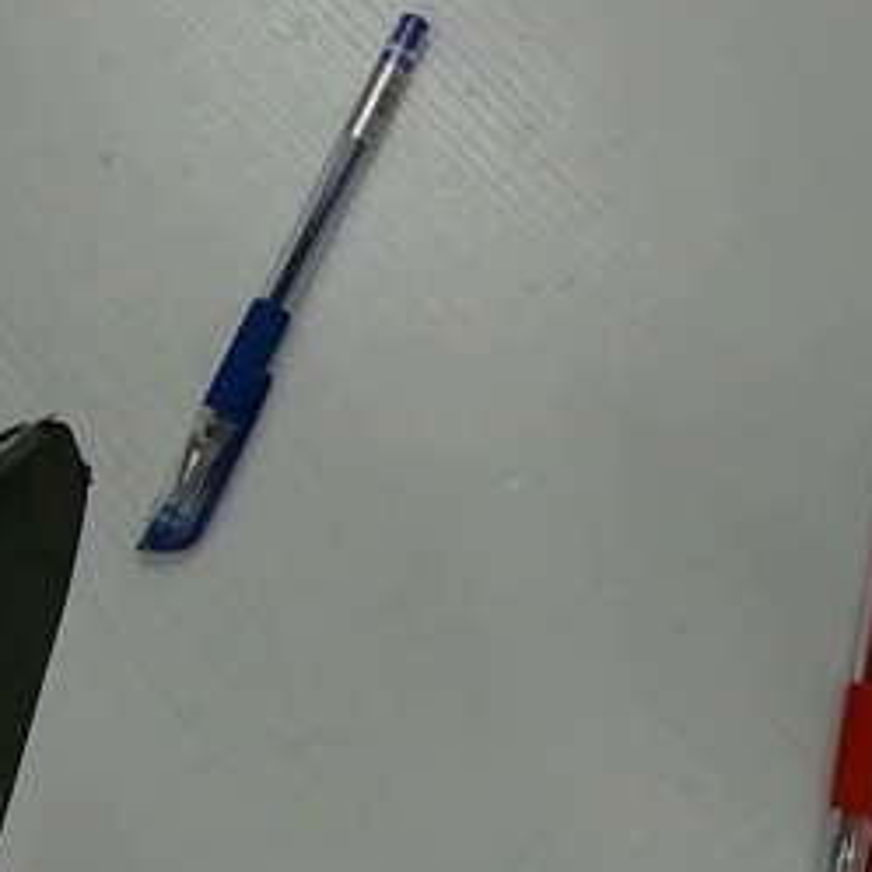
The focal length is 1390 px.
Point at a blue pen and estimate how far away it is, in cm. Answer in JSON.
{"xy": [229, 411], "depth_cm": 32.7}
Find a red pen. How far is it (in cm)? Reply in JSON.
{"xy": [859, 761], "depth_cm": 31.9}
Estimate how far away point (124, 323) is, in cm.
33.6
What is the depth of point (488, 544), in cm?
33.0
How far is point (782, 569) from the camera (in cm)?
33.4
